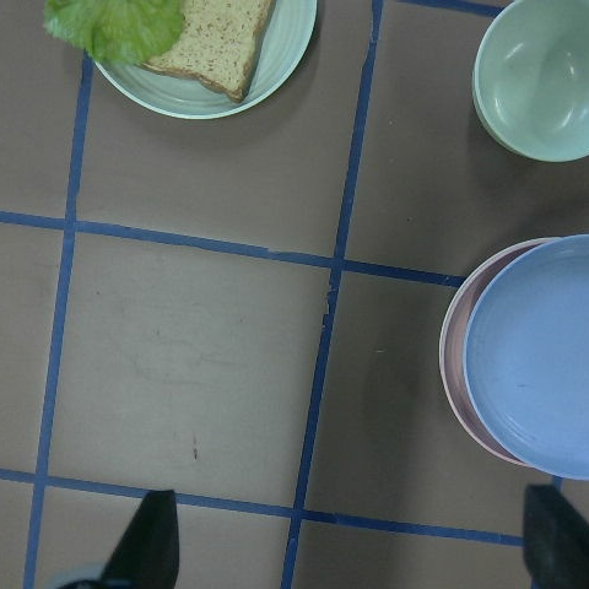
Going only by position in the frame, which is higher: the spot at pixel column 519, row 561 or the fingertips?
the fingertips
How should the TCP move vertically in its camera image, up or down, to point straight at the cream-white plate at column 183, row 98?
up
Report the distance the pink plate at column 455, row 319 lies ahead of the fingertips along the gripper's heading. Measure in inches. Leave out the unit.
13.7
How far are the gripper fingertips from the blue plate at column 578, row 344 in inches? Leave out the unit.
15.0
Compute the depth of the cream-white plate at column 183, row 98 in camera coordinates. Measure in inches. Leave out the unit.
19.5
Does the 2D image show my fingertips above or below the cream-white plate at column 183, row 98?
below
